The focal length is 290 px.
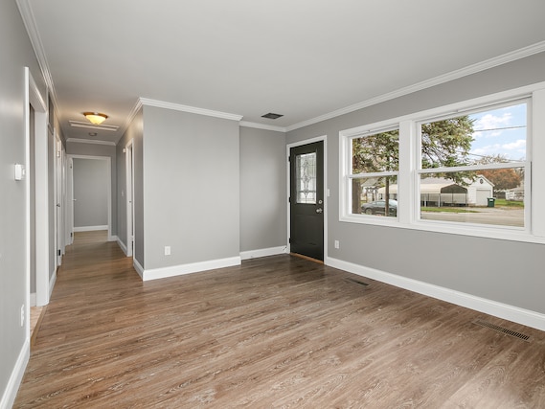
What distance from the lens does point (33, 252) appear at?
122 inches

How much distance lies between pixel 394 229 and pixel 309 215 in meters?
1.74

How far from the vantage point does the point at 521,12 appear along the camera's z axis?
2117mm

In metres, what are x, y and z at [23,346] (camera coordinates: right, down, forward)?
(-1.74, 0.99, 2.04)

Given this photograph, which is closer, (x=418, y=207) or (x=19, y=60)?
(x=19, y=60)

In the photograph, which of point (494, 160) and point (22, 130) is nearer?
point (22, 130)

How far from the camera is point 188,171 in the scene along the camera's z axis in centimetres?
440

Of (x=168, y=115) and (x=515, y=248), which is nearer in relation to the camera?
(x=515, y=248)

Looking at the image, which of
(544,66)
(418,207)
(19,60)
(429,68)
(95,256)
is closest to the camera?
(19,60)

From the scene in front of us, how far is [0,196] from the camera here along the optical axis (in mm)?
1596

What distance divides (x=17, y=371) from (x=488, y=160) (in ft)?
14.2

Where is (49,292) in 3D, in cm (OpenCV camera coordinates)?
(-259, 102, 339)

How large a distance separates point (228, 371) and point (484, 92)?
11.4ft

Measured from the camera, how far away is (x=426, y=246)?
3.47 meters

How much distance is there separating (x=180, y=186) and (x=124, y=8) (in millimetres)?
2538

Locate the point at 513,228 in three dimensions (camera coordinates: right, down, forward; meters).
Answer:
(2.37, 0.23, 2.85)

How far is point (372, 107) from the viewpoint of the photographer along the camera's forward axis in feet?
13.4

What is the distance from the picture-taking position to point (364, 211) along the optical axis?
4.46 m

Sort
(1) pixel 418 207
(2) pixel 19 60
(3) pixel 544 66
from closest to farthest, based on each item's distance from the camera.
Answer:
(2) pixel 19 60 < (3) pixel 544 66 < (1) pixel 418 207

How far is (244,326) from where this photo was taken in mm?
2699

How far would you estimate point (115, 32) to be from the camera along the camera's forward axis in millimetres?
2381

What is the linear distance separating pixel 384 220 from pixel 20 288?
3878 millimetres

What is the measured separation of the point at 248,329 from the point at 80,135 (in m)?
6.27
